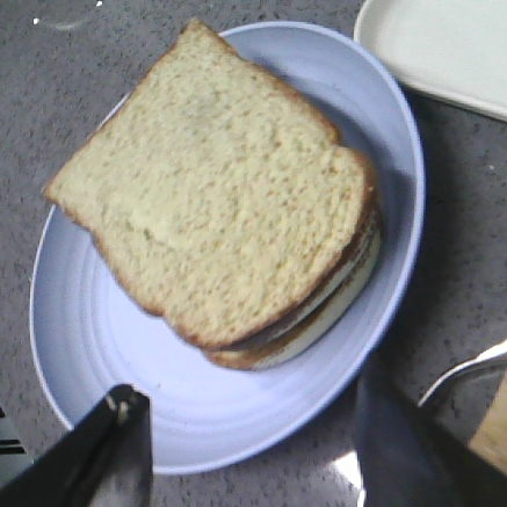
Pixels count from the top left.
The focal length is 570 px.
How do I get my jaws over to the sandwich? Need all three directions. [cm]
Left by 1.1 cm, up by 1.8 cm, forward by 12.7 cm.
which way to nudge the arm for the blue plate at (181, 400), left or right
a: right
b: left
b
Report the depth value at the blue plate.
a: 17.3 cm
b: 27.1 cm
b
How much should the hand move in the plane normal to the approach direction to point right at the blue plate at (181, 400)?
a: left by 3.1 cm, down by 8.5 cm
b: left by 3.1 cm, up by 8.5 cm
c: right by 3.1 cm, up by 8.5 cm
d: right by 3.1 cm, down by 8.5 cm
a
